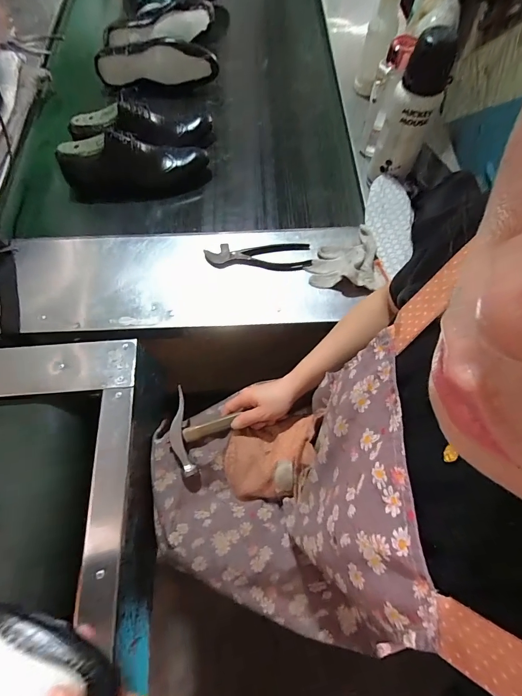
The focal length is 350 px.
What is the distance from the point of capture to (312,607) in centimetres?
49.9

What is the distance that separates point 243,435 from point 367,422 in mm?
286

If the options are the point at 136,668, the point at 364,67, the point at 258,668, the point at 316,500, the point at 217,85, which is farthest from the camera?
the point at 258,668

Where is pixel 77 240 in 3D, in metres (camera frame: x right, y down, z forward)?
(-0.365, -0.214, 0.688)

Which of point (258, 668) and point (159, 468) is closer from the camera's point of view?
point (159, 468)

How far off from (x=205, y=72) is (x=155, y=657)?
5.169 ft

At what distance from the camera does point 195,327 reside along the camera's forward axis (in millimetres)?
610

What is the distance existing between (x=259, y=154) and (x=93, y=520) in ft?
2.744

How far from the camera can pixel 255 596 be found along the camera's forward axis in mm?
501

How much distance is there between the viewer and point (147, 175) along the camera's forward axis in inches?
30.14

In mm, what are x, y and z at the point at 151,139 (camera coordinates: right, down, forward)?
(-248, -471, 782)

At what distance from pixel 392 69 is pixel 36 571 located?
98.3 centimetres

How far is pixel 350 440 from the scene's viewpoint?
0.356 m

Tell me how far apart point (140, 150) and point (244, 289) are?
15.08 inches

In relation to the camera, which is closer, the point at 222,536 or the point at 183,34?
the point at 222,536

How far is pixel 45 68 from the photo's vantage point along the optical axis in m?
0.884

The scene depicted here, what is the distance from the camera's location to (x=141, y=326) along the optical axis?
0.605 meters

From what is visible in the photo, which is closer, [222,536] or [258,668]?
[222,536]

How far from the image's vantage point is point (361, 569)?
294 millimetres

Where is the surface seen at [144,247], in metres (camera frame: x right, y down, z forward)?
(-0.226, -0.195, 0.672)

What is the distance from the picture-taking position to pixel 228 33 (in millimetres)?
1052

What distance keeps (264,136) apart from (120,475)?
2.669 ft

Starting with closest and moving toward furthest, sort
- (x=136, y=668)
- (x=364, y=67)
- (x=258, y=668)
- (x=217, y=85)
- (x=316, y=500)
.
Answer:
(x=316, y=500) → (x=136, y=668) → (x=364, y=67) → (x=217, y=85) → (x=258, y=668)
